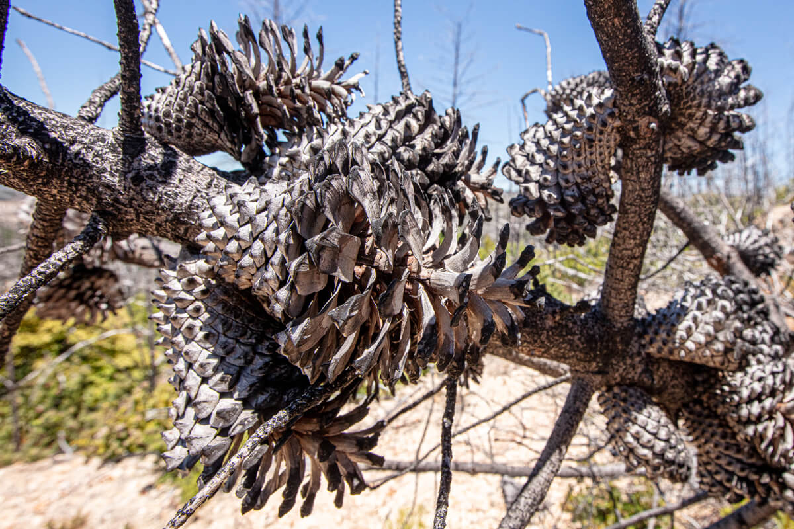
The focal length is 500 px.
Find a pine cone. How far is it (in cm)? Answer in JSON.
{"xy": [364, 267], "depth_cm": 15.9}
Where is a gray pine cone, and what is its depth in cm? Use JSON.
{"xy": [247, 395], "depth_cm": 18.1}
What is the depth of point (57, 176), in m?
0.176
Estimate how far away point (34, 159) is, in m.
0.167
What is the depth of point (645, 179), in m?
0.219
